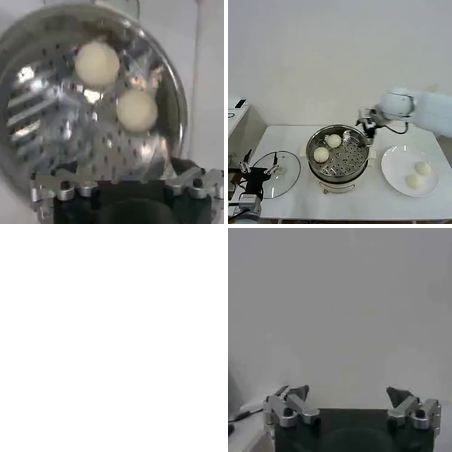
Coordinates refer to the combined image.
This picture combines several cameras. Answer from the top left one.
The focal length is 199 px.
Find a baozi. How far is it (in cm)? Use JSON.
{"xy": [137, 111], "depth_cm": 32.3}
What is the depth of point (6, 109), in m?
0.288
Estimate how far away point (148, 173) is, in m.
0.339
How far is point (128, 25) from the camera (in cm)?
31.3
